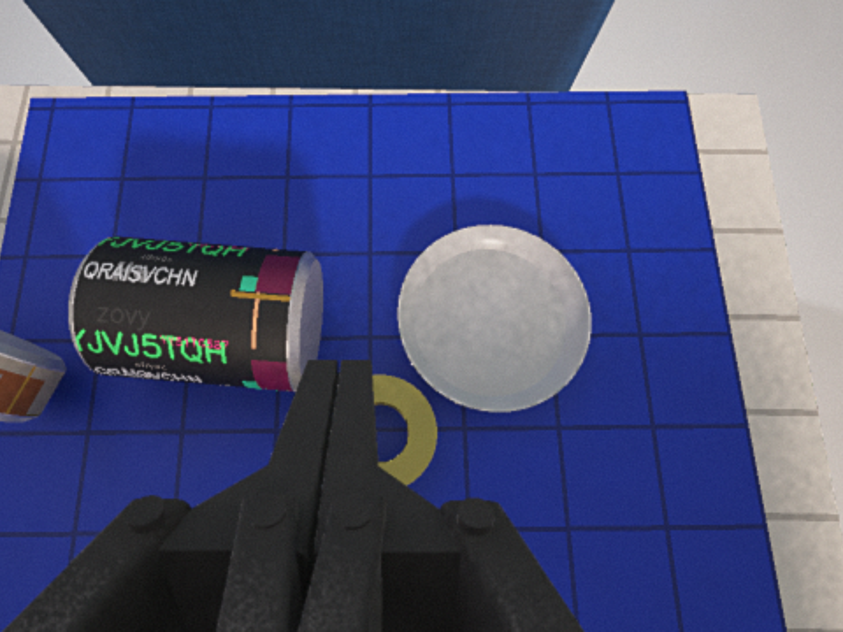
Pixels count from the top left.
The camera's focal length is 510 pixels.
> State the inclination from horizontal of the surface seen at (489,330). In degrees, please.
0 degrees
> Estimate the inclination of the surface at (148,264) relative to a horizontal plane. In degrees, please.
22 degrees
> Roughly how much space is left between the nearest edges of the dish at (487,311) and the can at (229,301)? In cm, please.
4.5 cm
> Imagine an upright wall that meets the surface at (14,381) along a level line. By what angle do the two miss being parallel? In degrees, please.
19 degrees
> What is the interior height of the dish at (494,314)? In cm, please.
1.4 cm
